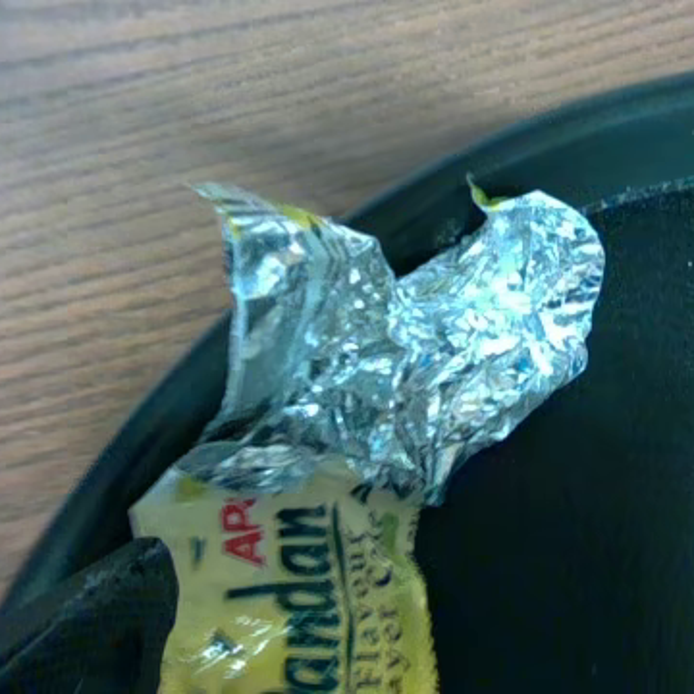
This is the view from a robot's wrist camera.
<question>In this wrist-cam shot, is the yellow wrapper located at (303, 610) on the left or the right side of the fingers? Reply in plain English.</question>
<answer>To center on the yellow wrapper located at (303, 610), the arm must translate left.</answer>
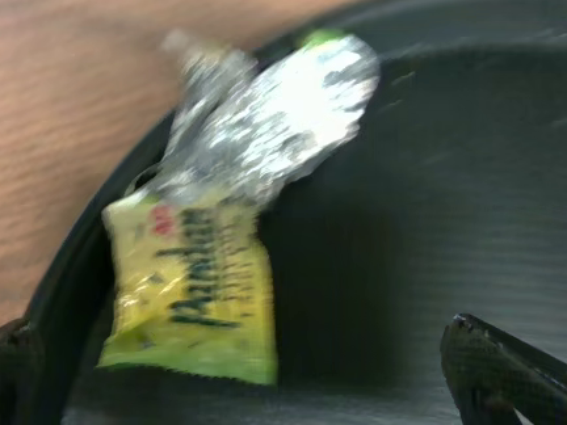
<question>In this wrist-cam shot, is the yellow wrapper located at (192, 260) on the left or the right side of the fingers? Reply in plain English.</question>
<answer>To center on the yellow wrapper located at (192, 260), the arm must translate left.</answer>
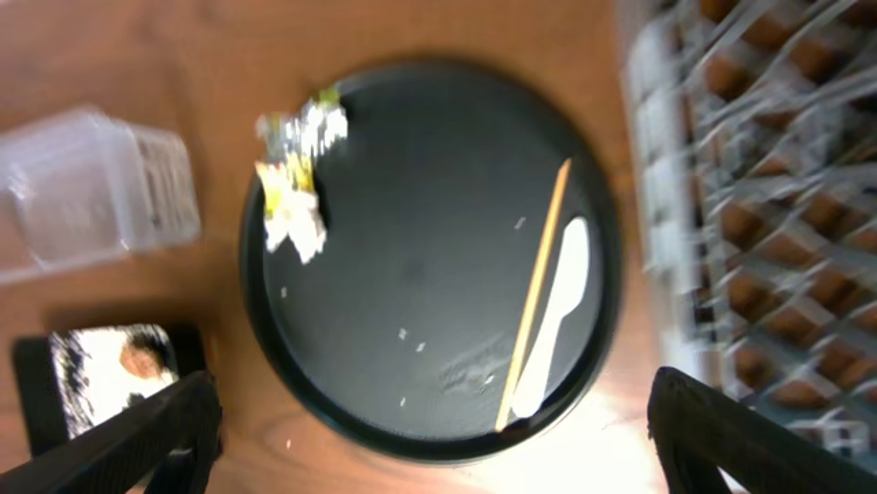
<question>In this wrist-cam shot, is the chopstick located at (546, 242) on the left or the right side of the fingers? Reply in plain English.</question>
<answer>To center on the chopstick located at (546, 242), the arm must translate right.</answer>
